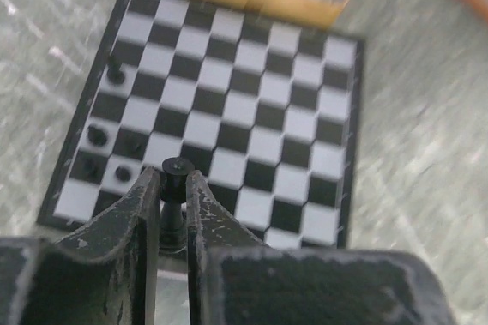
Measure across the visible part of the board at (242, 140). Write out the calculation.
Physical size ≈ 28.0 cm
Opposite edges: (80, 101), (353, 168)
Apparent size = √((353 − 80)² + (168 − 101)²) = 281 px
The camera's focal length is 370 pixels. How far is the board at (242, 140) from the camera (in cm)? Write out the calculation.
Distance = focal length × physical size / apparent size = 370 × 28.0 / 281 = 36.9 cm
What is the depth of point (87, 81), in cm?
37.6
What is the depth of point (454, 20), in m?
0.46
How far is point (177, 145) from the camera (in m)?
0.36
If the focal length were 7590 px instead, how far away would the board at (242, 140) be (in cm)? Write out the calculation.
Distance = focal length × physical size / apparent size = 7590 × 28.0 / 281 = 756.3 cm
